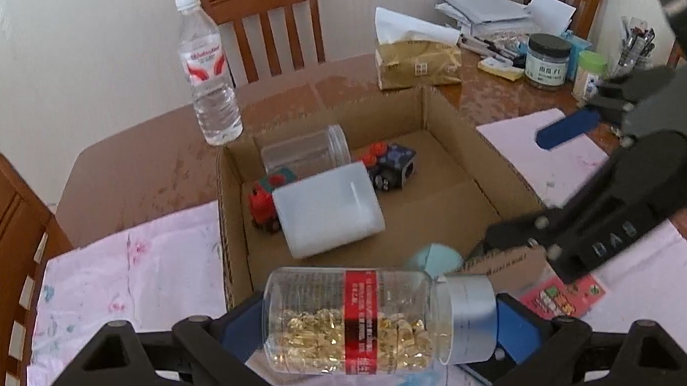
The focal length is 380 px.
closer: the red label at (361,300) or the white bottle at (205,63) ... red label
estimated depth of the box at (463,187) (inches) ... 14.8
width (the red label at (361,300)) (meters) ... 0.011
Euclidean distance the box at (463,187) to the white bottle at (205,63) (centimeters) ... 34.7
